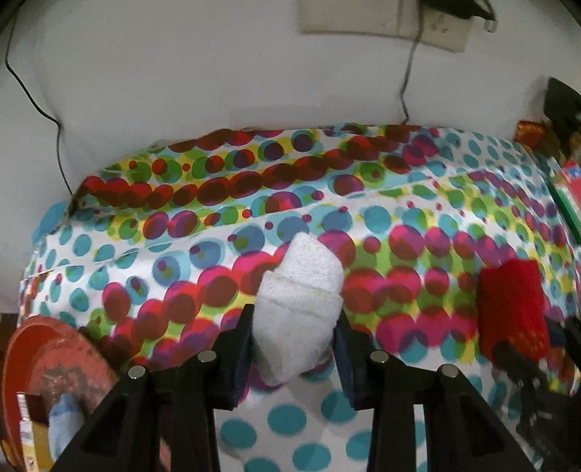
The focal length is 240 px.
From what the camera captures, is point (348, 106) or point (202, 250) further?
point (348, 106)

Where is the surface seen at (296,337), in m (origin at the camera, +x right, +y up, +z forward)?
(0.002, -0.040, 0.088)

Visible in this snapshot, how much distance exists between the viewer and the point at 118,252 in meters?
0.180

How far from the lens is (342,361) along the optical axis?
0.081 meters

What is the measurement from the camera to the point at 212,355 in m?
0.071

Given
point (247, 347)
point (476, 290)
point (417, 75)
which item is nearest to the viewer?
point (247, 347)

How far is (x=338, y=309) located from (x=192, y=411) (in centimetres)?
7.0

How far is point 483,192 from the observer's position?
7.58 inches

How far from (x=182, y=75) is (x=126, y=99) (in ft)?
0.196

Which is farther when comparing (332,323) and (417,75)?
(417,75)

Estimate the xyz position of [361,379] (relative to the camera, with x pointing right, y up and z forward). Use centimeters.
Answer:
(2.2, -4.4, 6.2)

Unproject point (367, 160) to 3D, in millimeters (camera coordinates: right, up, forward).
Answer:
(74, 74, 216)

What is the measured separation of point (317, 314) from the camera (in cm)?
9.2

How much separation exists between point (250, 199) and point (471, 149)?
10.83 inches

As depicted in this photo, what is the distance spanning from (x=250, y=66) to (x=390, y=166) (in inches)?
6.25

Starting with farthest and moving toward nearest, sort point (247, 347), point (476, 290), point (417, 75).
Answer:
1. point (417, 75)
2. point (476, 290)
3. point (247, 347)

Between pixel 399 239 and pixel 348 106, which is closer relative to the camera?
pixel 399 239

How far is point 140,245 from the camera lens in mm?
186

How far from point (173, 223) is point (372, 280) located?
173 mm

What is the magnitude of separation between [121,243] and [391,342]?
244 mm

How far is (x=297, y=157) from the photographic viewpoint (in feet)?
0.739

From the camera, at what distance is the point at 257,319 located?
0.094 meters

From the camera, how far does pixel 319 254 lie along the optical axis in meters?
0.112
